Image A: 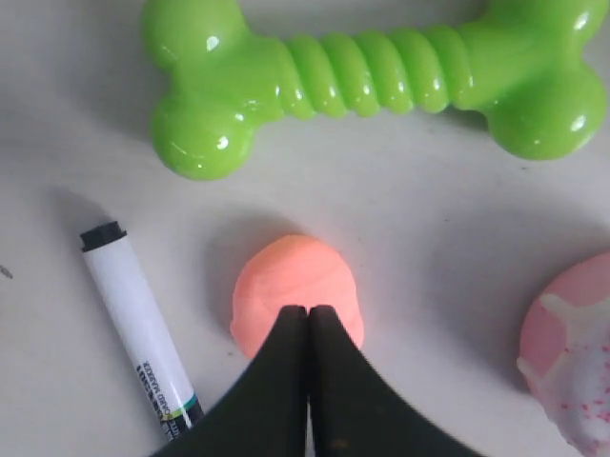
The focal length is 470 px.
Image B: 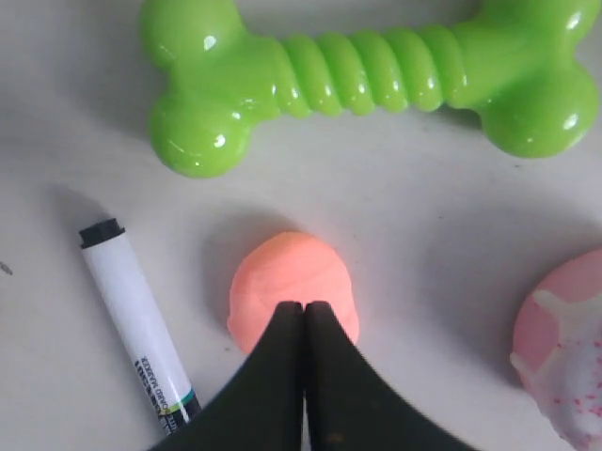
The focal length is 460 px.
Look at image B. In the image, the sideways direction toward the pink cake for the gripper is right.
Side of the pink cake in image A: right.
